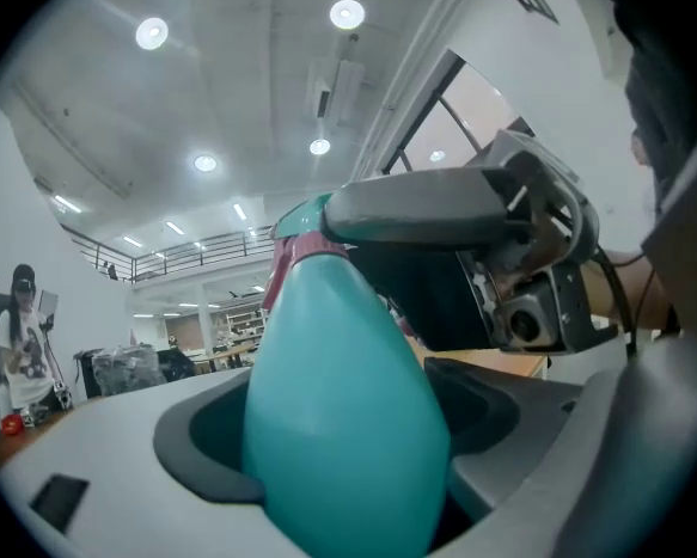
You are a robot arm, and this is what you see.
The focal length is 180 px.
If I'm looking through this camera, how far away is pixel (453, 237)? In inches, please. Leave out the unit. 2.2
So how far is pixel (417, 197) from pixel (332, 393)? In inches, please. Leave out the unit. 2.6
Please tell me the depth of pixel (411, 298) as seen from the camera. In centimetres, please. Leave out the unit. 11.8
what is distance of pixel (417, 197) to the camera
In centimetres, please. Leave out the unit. 5.8
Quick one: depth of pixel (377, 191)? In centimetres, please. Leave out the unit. 6.3
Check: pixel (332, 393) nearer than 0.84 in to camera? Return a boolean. false
